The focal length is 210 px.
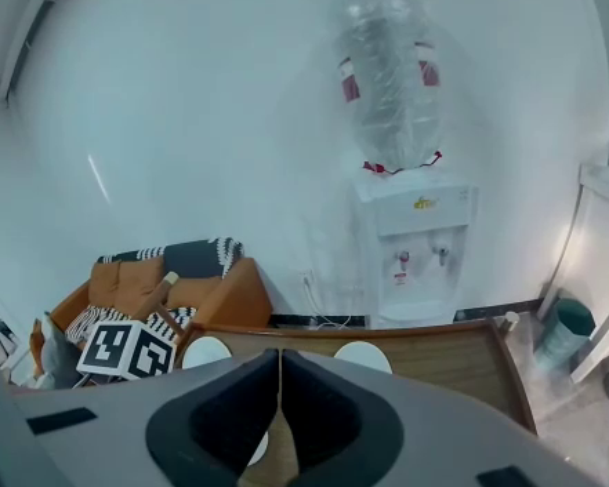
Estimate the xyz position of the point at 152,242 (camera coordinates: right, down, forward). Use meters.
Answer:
(-0.972, -0.013, 1.130)

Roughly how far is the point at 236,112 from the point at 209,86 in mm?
165

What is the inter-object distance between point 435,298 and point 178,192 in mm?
1176

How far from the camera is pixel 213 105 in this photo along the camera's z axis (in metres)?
0.687

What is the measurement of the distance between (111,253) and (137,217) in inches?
25.23

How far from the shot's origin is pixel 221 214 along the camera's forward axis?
36.90 inches

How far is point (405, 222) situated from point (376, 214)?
76 mm

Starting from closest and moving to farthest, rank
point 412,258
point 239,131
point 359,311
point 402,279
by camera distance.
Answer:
point 412,258
point 402,279
point 239,131
point 359,311

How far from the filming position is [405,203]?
46.8 centimetres

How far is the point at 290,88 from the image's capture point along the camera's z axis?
0.627 m

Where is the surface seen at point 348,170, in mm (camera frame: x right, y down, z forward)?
(164, -267, 739)

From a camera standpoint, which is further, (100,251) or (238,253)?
(100,251)

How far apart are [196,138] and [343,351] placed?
0.933m

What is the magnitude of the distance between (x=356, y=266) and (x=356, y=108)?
0.658 metres

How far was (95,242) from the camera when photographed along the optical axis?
1270 mm

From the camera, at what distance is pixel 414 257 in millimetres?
551

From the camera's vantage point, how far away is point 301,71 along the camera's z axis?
1.938ft

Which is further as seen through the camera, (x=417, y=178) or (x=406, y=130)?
(x=417, y=178)

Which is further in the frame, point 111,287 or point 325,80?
point 111,287

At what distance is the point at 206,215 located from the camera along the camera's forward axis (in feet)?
3.133

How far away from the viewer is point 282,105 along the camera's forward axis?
0.660 m

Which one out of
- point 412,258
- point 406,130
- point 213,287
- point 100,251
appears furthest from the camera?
point 100,251

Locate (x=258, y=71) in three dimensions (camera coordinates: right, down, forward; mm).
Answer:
(-145, -615, 605)
